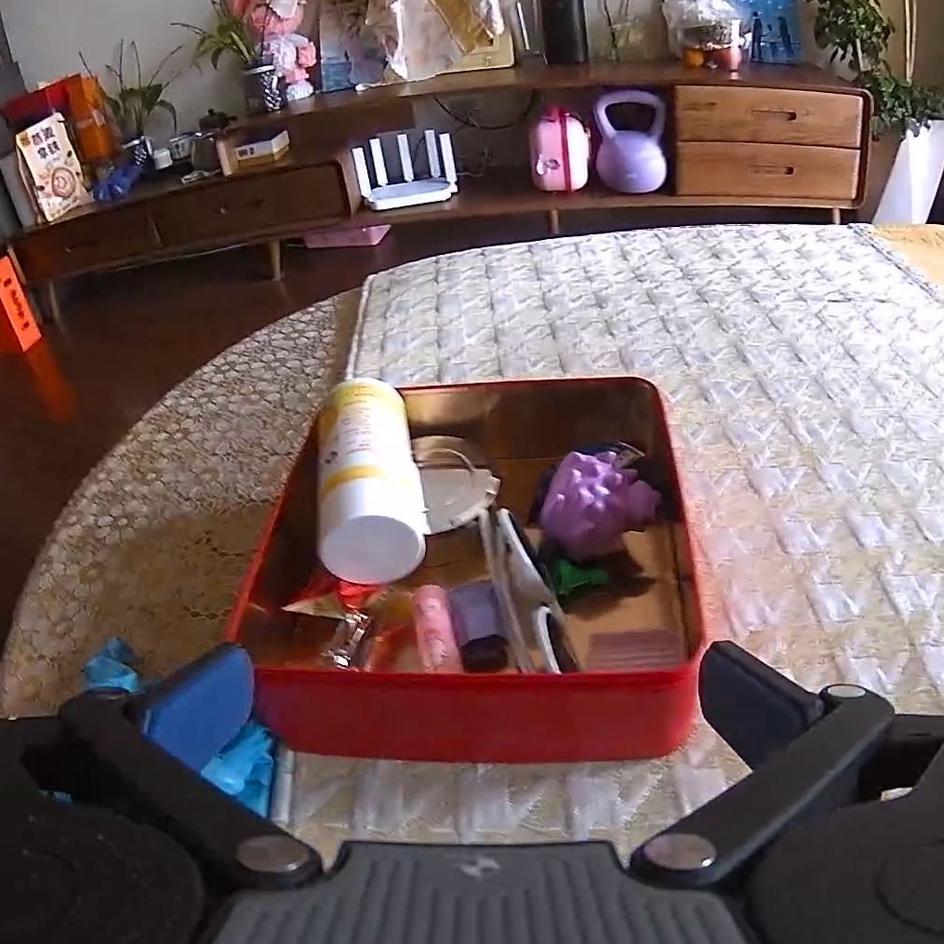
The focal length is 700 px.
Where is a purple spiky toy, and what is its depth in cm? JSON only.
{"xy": [595, 498], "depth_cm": 31.2}
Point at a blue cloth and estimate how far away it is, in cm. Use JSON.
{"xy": [239, 771], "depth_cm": 25.9}
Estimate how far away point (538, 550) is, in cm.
33.2
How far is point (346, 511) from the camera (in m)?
0.28
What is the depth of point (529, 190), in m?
1.72
